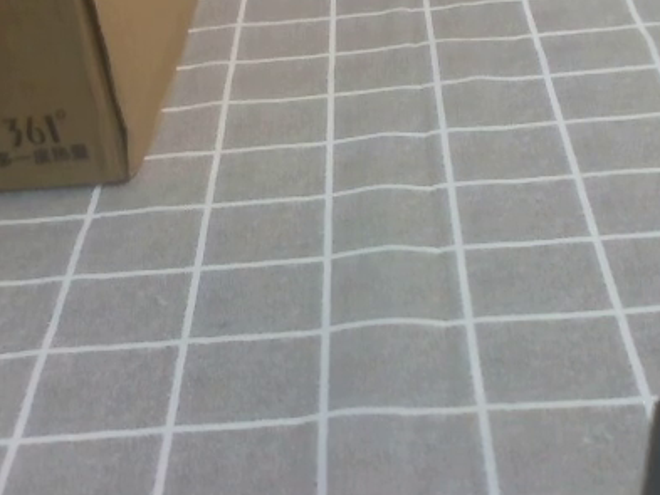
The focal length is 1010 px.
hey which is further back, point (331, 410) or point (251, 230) Point (251, 230)
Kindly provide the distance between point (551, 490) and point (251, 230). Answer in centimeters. 16.2 cm
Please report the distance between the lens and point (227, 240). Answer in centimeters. 38.5 cm
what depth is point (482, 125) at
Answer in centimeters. 43.1 cm
